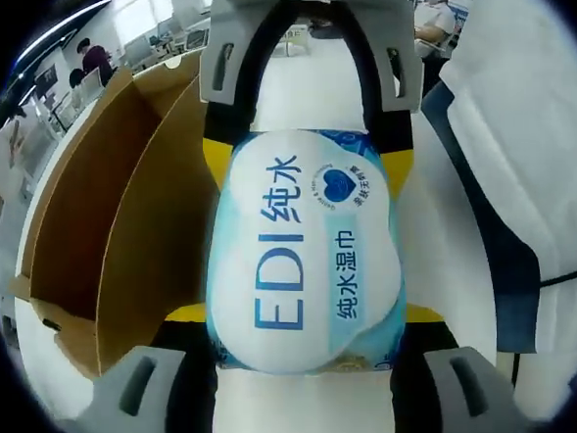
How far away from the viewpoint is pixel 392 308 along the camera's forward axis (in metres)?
0.07

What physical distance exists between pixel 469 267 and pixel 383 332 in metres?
0.14

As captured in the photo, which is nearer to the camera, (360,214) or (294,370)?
(294,370)

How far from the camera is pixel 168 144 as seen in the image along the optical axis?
108 mm

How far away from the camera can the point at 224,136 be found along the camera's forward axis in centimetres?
10.2

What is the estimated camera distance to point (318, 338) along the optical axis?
0.209 feet

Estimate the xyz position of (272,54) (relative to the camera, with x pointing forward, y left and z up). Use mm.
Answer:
(318, 37, 324)

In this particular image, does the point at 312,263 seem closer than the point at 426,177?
Yes

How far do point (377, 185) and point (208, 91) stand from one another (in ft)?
0.32

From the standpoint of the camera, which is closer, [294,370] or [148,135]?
[294,370]

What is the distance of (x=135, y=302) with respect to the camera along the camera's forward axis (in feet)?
0.26

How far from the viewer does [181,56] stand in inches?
6.39

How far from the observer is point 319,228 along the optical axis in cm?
8.0

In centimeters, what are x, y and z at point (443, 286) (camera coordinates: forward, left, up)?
(12.6, -12.5, -5.8)

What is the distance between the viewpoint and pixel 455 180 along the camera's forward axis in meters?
0.17

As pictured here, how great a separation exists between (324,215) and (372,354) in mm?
62

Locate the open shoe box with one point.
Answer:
(103,222)

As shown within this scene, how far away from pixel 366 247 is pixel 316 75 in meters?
0.31
